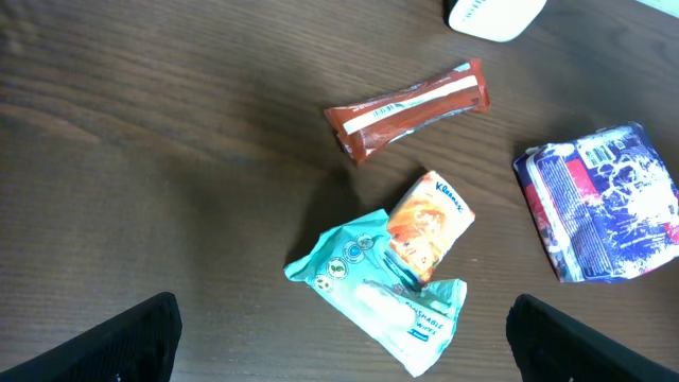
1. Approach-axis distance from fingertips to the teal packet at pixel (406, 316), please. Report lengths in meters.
0.086
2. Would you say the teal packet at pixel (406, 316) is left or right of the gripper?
right
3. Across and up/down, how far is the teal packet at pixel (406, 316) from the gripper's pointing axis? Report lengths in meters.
right 0.040, down 0.090
